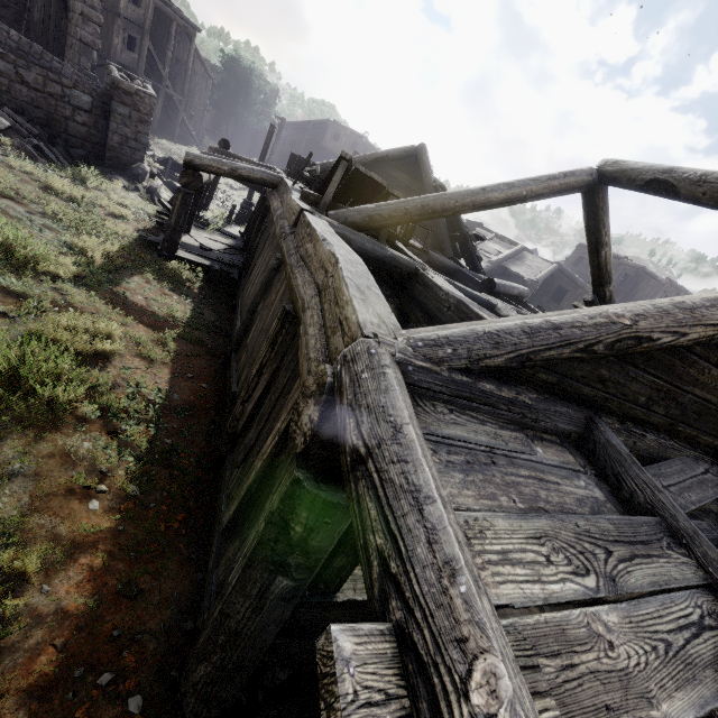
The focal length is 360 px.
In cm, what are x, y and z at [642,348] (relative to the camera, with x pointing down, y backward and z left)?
(-8, -262, -206)

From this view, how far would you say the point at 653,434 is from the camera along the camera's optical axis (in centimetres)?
353

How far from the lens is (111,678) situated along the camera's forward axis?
294 cm

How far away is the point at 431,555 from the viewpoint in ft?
4.25

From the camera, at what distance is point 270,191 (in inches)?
389

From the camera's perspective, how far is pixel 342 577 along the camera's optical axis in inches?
116

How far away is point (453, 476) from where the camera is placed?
1906mm

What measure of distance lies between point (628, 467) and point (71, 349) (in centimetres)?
676

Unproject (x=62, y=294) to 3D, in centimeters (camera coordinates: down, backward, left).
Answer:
(-113, -630, 521)

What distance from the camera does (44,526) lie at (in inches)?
136

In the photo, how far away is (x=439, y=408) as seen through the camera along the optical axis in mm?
2283

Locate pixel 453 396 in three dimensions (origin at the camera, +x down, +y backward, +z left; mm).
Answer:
(248, -2369, -626)

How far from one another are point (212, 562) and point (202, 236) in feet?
38.1

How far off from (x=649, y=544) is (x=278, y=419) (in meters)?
2.85

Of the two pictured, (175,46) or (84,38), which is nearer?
(84,38)

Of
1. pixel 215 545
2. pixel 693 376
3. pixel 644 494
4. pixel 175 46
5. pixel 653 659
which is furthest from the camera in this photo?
pixel 175 46

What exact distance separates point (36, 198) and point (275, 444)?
9748mm

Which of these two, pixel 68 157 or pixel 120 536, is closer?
pixel 120 536

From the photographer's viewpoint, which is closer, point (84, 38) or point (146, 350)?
point (146, 350)

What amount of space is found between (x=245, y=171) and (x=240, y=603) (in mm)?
9805

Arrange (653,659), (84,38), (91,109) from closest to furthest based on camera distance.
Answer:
1. (653,659)
2. (91,109)
3. (84,38)

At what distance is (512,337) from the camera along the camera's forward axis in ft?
7.99

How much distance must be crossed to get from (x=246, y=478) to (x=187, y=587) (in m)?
1.44
